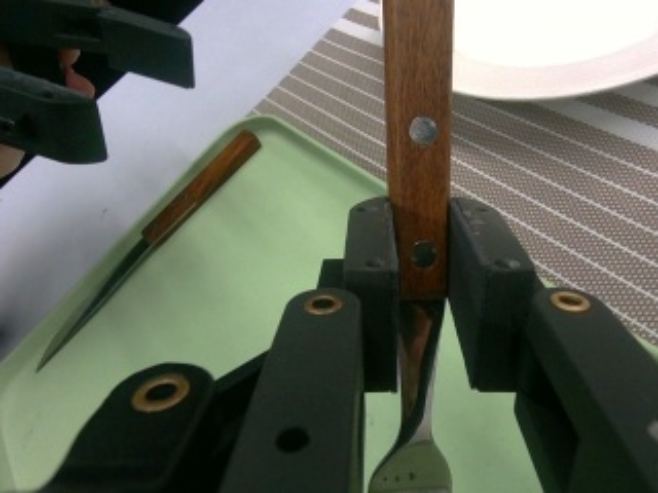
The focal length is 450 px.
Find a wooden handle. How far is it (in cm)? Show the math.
Pixel: (245, 144)
Edges: (147, 241), (253, 135)
Apparent size = √((253 - 147)² + (241 - 135)²) = 150 px
True size ≈ 9.7 cm
Depth = focal length × true size / apparent size = 450 × 9.7 / 150 = 29.1 cm
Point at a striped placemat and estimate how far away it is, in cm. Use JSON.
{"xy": [650, 179], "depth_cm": 19.9}
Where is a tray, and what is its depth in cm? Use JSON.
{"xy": [194, 311], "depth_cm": 25.7}
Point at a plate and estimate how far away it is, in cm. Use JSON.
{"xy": [541, 48], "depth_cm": 24.6}
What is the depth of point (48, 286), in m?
0.322
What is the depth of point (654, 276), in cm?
18.0
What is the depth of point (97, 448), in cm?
4.9
